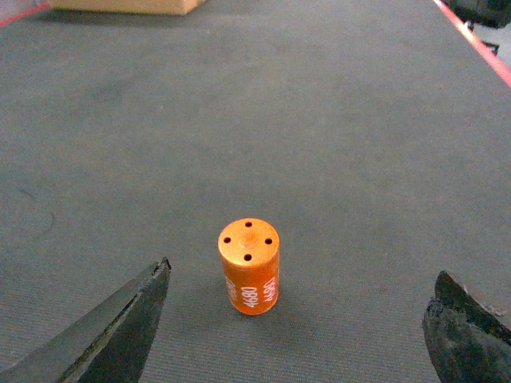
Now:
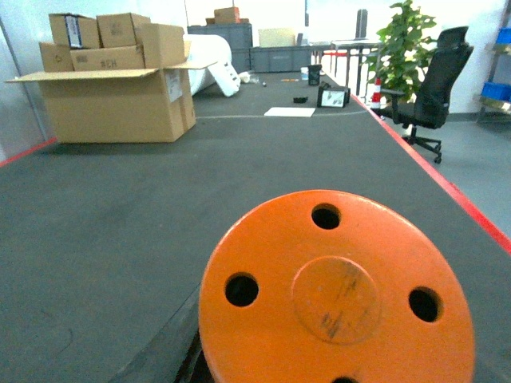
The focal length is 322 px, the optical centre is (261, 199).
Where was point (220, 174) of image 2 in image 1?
[236, 54]
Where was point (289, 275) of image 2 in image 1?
moved
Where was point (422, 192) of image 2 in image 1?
[482, 91]
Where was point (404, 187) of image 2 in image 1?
[459, 84]
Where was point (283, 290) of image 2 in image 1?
moved
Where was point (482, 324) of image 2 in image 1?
out of view
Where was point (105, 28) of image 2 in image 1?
out of view
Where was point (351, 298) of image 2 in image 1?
moved
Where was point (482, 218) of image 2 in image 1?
out of view
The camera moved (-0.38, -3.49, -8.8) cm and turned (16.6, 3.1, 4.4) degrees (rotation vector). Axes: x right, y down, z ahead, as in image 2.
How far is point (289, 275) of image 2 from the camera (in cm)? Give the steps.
In image 1: it moved, so can't triangulate
Depth ≈ 7.3 cm
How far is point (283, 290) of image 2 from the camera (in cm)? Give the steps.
In image 1: it moved, so can't triangulate
Depth ≈ 7.2 cm
